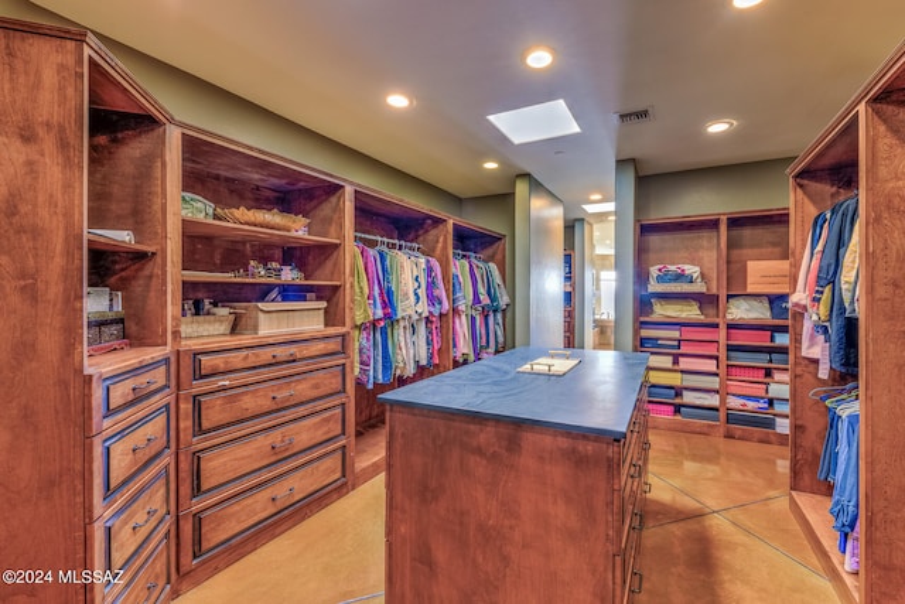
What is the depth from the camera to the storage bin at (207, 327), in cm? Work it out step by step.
Opposite edges: (180, 327), (233, 322)
Physical span parallel to the image plane ≈ 28.1 cm
Span in the image = sqrt((233 - 180)^2 + (327 - 322)^2) = 53 px
Focal length ≈ 390 px
Distance from the camera = focal length * physical span / span in the image = 390 * 28.1 / 53 = 206.8 cm
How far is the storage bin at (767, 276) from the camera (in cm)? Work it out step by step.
Opposite edges: (746, 276), (789, 276)
Physical span parallel to the image plane ≈ 39.3 cm
Span in the image = 789 - 746 = 43 px
Distance from the camera = focal length * physical span / span in the image = 390 * 39.3 / 43 = 356.4 cm
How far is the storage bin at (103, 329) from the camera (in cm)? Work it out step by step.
Opposite edges: (87, 328), (124, 328)
Physical span parallel to the image plane ≈ 14.9 cm
Span in the image = 124 - 87 = 37 px
Distance from the camera = focal length * physical span / span in the image = 390 * 14.9 / 37 = 157.1 cm
